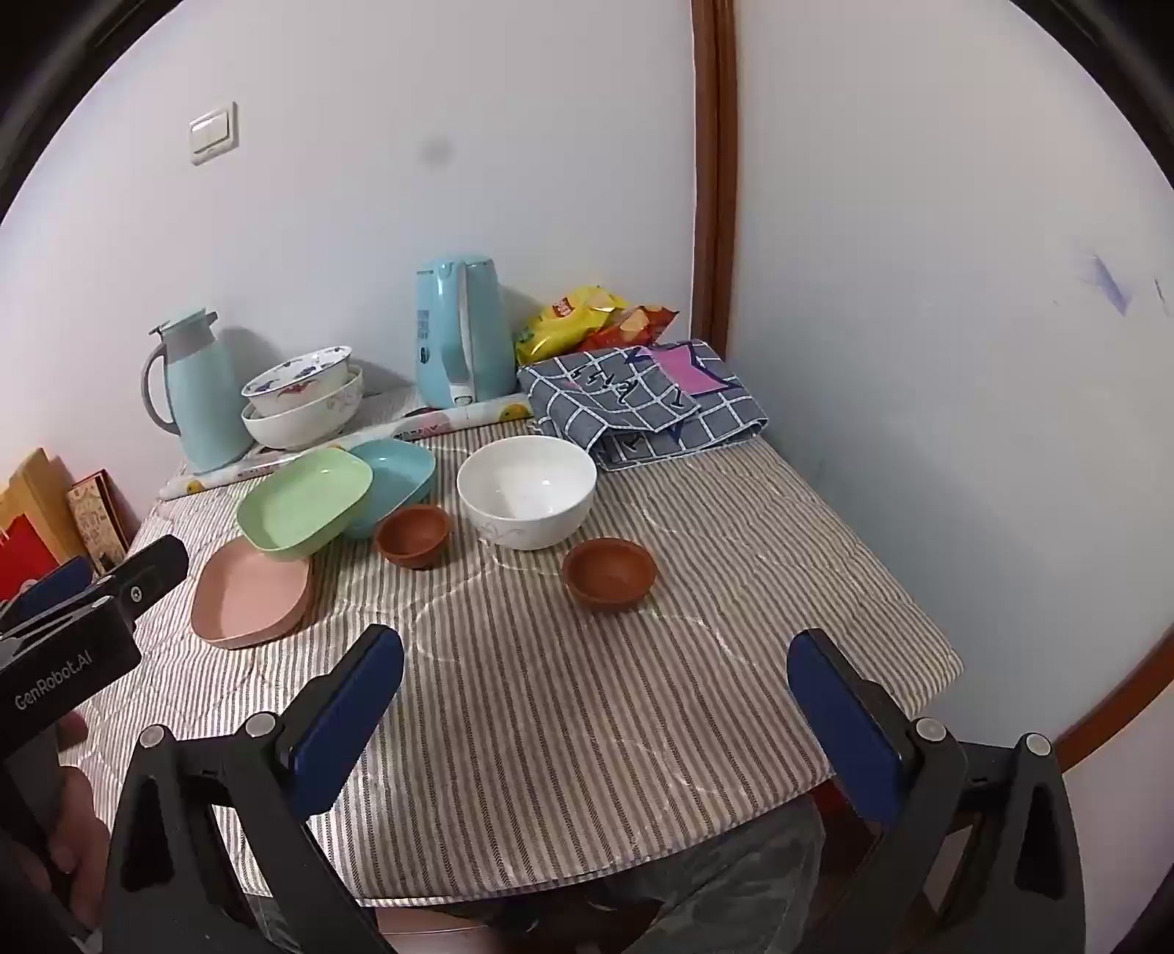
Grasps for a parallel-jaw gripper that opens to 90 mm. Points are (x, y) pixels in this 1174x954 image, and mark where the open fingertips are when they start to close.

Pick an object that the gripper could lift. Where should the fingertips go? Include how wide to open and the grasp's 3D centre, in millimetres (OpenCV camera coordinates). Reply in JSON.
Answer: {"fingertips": [[553, 585], [664, 589]], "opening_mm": 90, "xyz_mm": [10, 71, 359]}

